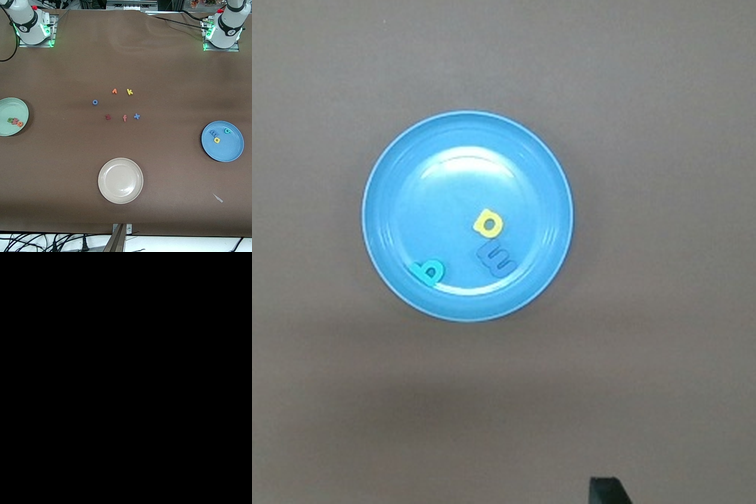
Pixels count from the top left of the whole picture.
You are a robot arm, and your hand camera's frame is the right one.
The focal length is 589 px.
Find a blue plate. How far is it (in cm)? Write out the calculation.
Position in the image: (420, 188)
Edges: (361, 216), (573, 216)
Size in the image = 573 - 361 = 212 px
True size ≈ 19.9 cm
Distance from the camera = focal length × true size / size in the image = 589 × 19.9 / 212 = 55.3 cm
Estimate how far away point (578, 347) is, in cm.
58.8
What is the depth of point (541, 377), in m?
0.59
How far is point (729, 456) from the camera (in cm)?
60.0
